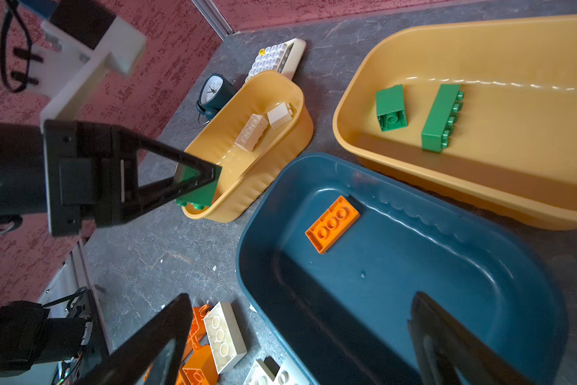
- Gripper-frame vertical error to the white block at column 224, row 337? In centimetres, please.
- down 19.0 cm
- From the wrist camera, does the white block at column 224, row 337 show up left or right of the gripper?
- left
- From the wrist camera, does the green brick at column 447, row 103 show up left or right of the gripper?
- right
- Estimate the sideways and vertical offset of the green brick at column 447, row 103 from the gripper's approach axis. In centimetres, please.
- right 15.9 cm / up 5.2 cm
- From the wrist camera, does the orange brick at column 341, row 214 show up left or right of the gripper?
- right
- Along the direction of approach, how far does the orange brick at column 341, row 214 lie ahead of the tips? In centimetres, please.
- about 16.4 cm
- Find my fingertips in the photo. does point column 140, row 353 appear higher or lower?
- lower
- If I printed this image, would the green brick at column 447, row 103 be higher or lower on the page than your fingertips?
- higher
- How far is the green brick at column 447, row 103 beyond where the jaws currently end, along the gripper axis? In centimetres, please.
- about 18.6 cm
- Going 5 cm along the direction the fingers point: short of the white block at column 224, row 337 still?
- yep
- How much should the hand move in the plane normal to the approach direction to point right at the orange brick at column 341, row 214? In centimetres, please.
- right 5.3 cm / down 6.5 cm
